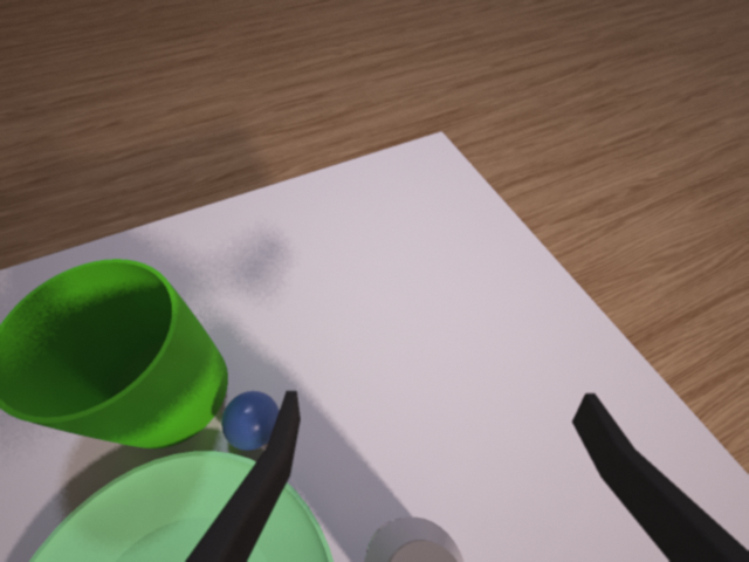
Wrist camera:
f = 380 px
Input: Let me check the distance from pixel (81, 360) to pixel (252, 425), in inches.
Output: 5
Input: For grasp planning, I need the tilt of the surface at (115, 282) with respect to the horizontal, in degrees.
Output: 89
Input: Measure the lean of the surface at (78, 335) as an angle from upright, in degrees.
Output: 2
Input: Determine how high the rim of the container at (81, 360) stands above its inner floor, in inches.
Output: 4
